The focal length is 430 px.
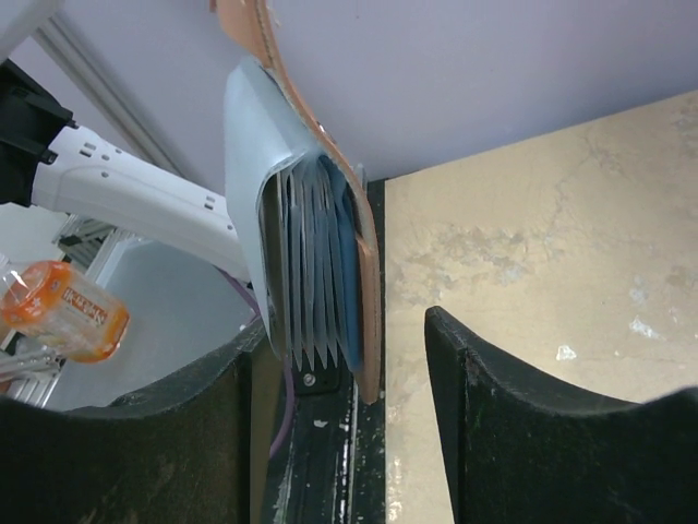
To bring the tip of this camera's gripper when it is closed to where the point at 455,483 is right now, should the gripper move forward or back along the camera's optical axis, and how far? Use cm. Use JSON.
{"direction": "back", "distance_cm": 4.6}

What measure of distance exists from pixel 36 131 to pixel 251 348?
342 mm

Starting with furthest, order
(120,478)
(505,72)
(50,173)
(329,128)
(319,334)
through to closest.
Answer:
(329,128), (505,72), (50,173), (319,334), (120,478)

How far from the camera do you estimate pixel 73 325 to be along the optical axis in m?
0.59

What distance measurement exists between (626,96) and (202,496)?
0.71m

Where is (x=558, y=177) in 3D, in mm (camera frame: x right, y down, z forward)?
(258, -115, 542)

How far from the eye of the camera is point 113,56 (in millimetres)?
584

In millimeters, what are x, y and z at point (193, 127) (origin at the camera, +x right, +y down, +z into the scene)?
(-255, -220, 668)

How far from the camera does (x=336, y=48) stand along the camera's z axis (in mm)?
568

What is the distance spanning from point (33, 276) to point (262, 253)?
63.2 centimetres

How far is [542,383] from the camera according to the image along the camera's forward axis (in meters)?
0.08

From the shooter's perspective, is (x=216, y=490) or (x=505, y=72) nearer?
(x=216, y=490)

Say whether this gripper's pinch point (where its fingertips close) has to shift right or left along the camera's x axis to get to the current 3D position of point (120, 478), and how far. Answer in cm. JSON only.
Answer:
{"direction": "left", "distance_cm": 2.8}

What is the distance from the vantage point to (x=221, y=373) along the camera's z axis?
8.8 cm

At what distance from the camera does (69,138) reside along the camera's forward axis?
34.1cm

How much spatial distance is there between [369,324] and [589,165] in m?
0.53

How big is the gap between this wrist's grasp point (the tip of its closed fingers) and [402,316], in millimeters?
359

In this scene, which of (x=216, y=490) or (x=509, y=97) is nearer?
(x=216, y=490)

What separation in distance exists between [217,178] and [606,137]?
0.60m

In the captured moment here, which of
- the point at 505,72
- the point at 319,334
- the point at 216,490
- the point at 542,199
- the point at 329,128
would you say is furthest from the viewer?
the point at 329,128

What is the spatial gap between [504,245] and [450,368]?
17.04 inches

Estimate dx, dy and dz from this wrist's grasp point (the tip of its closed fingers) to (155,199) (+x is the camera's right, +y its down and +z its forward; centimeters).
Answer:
(-17.0, -7.4, 21.4)

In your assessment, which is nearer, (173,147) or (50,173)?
(50,173)

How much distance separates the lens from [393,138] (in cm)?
66.8

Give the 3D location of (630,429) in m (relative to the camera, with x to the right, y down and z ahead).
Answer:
(0.027, 0.016, 0.042)

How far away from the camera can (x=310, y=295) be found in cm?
11.0

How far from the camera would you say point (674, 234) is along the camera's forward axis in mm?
433
